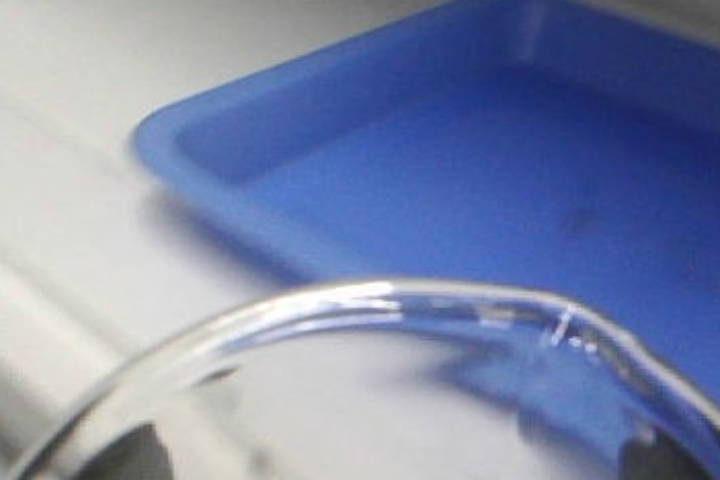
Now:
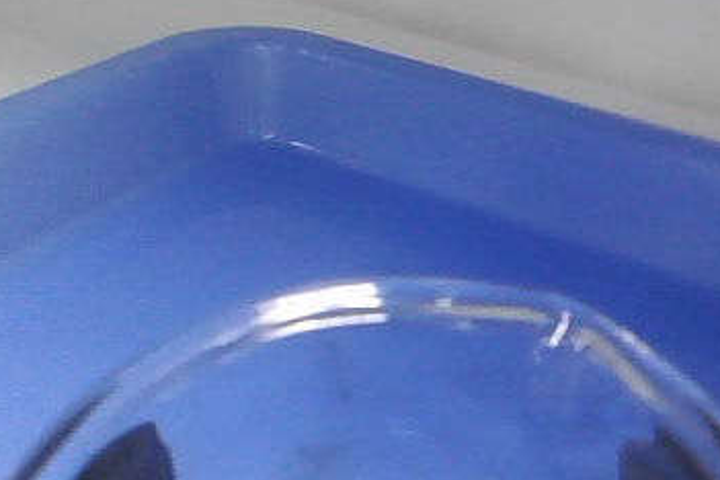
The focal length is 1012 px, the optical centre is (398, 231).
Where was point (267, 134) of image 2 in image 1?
[528, 59]
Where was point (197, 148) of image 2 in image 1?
[487, 64]
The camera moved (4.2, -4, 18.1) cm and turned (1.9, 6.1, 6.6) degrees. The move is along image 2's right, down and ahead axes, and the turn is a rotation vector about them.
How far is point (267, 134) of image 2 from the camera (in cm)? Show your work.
Same point in image 1: (528, 59)
Lens distortion: small
Without the rotation = (528, 59) rotated by (-1.9, -6.1, -6.6) degrees = (401, 87)
Disparity in x = 401 - 267 = 134 px
Pixels from centre = 401 - 398 = 3 px
Depth = (focal length × move right - pixels from centre × move ahead) / disparity = (1012 × 4.2 - 3 × 18.1) / 134 = (4250.4 - 54.3) / 134 = 4196.1 / 134 = 31.3 cm
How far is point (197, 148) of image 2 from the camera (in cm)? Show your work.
Same point in image 1: (487, 64)
Lens distortion: small
Without the rotation = (487, 64) rotated by (-1.9, -6.1, -6.6) degrees = (361, 96)
Disparity in x = 361 - 197 = 164 px
Pixels from centre = 361 - 398 = -37 px
Depth = (focal length × move right - pixels from centre × move ahead) / disparity = (1012 × 4.2 - (-37) × 18.1) / 164 = (4250.4 - (-669.7)) / 164 = 4920.1 / 164 = 30.0 cm
